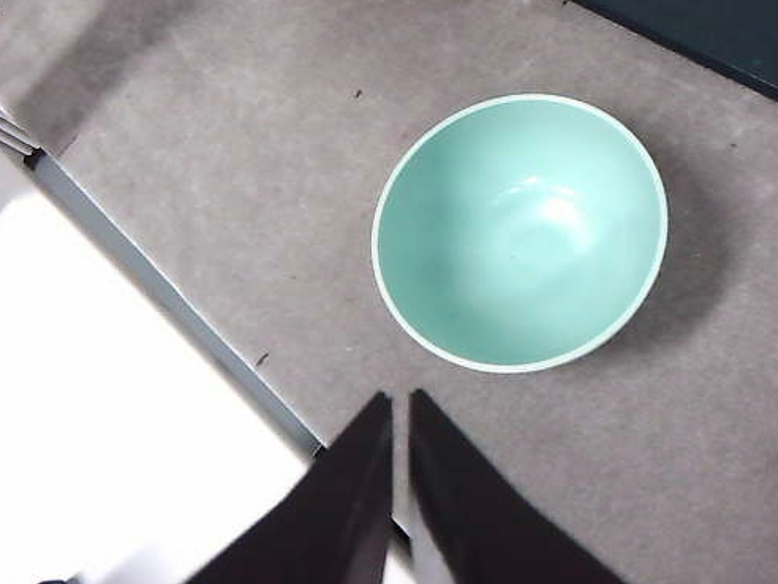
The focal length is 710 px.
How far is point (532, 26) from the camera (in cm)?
38.2
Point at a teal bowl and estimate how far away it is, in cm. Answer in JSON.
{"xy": [522, 217], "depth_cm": 34.3}
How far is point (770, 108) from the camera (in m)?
0.323
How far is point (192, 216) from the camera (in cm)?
41.9
